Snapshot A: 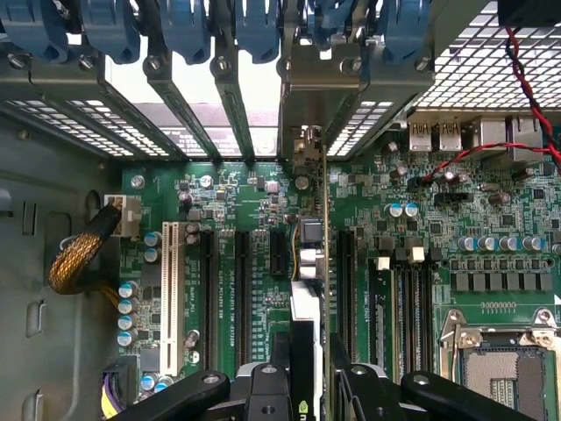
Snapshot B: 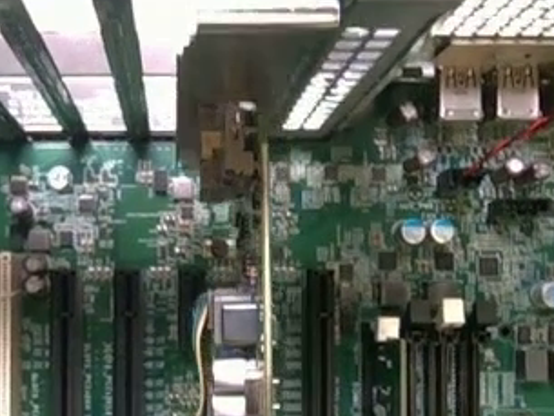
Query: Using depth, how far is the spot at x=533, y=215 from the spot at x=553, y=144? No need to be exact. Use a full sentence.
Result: The 3D distance between the spot at x=533, y=215 and the spot at x=553, y=144 comes to 3 centimeters.
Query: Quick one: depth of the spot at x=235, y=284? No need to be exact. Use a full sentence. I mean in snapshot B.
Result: The z-distance from the camera to the spot at x=235, y=284 is 24 centimeters.
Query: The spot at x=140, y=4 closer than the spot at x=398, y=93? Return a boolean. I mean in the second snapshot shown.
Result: True
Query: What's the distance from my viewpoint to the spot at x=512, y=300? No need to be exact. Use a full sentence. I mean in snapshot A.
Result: Relative to the camera, the spot at x=512, y=300 sits at a depth of 21 centimeters.
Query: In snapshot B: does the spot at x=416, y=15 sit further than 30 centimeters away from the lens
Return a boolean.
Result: False
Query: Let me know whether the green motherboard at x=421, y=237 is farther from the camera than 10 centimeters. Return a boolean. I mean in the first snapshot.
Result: True
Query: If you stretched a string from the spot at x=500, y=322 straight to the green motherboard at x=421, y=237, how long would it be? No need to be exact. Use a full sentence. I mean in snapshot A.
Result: The direct distance between the spot at x=500, y=322 and the green motherboard at x=421, y=237 works out to 7 centimeters.
